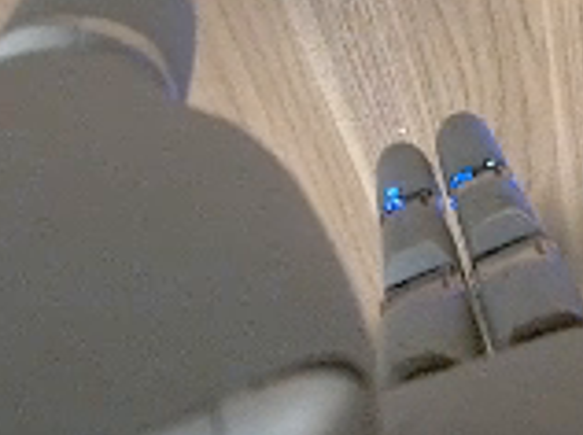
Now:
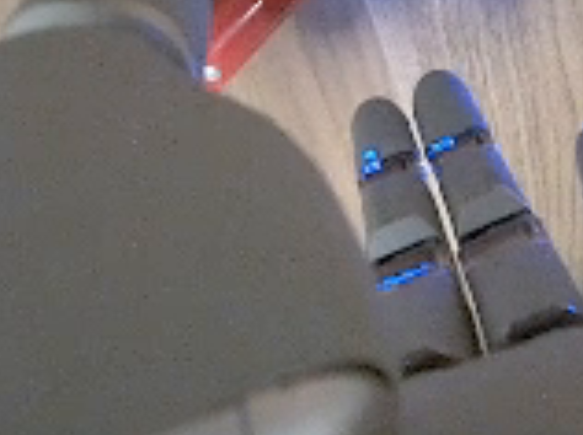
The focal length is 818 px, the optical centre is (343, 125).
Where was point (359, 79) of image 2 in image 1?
[257, 11]
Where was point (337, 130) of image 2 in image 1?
[244, 63]
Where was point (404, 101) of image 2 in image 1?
[300, 36]
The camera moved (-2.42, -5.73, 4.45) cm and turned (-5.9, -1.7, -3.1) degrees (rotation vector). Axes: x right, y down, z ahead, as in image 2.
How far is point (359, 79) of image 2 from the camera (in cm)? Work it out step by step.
Match in image 1: (257, 11)
Lens distortion: small, but non-square pixels can throw off triangulation
Depth ≈ 25.0 cm
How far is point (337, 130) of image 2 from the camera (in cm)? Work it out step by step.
Match in image 1: (244, 63)
Lens distortion: small
Corrected for the turn = (244, 63) rotated by (5.9, 1.7, 3.1) degrees = (273, -27)
Parallax in y = -27 - 130 = -157 px
Pixels from centre = -27 - 125 = -152 px
Depth = (focal length · move down - pixels from centre · move ahead) / parallax = (818 · (-5.73) - (-152) · 4.45) / (-157) = (-4687.14 - (-676.4)) / (-157) = -4010.74 / (-157) = 25.5 cm
